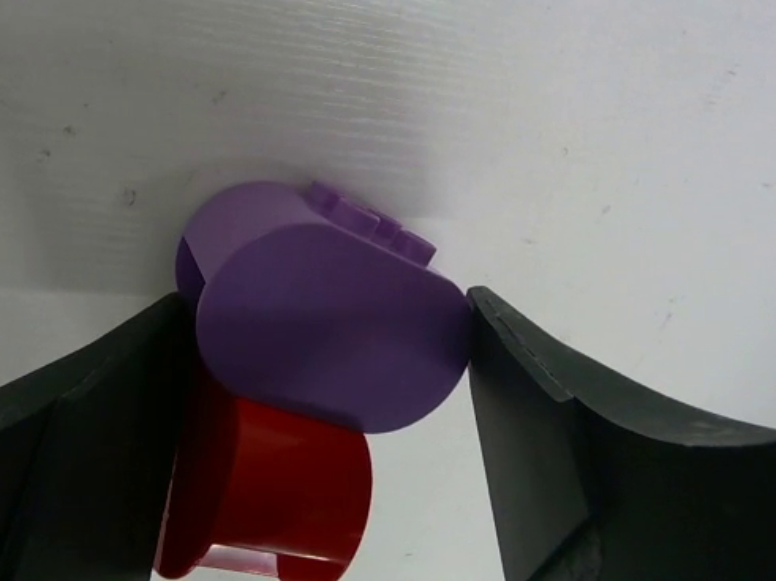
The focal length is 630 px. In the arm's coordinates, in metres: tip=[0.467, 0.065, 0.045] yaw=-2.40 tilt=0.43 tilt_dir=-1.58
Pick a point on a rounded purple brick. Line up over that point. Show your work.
Rounded purple brick: pixel (326, 313)
Spot straight below the gripper: (330, 303)
Offset right in the image: about -0.008 m
Offset up in the image: about 0.021 m
Image right, in the arm's axes = (cos(yaw), sin(yaw)) = (cos(-2.40), sin(-2.40)) = (-0.737, -0.675)
Image up, in the arm's axes = (-sin(yaw), cos(yaw)) = (0.675, -0.737)
Move = offset right * image right + offset up * image up = -0.008 * (-0.737, -0.675) + 0.021 * (0.675, -0.737) = (0.020, -0.010) m
Goal = tip + move = (0.467, 0.065) + (0.020, -0.010) = (0.487, 0.055) m
Length of the move = sqrt(0.020^2 + (-0.010)^2) = 0.022 m
Lined up already (within 0.02 m)? 0.022 >= 0.02, so no
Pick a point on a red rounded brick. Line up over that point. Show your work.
Red rounded brick: pixel (271, 502)
Spot straight below the gripper: (330, 303)
Offset right in the image: about -0.024 m
Offset up in the image: about -0.004 m
Image right, in the arm's axes = (cos(yaw), sin(yaw)) = (cos(-2.40), sin(-2.40)) = (-0.737, -0.675)
Image up, in the arm's axes = (-sin(yaw), cos(yaw)) = (0.675, -0.737)
Move = offset right * image right + offset up * image up = -0.024 * (-0.737, -0.675) + (-0.004) * (0.675, -0.737) = (0.015, 0.019) m
Goal = tip + move = (0.467, 0.065) + (0.015, 0.019) = (0.482, 0.084) m
Length of the move = sqrt(0.015^2 + 0.019^2) = 0.024 m
Lined up already (within 0.02 m)? 0.024 >= 0.02, so no
